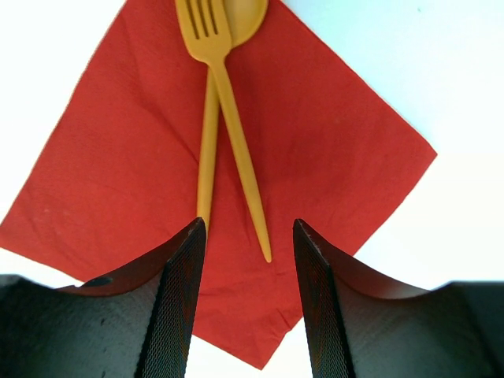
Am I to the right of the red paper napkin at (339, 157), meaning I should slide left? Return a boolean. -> False
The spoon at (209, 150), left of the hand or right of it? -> Left.
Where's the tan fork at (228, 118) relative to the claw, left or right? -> Left.
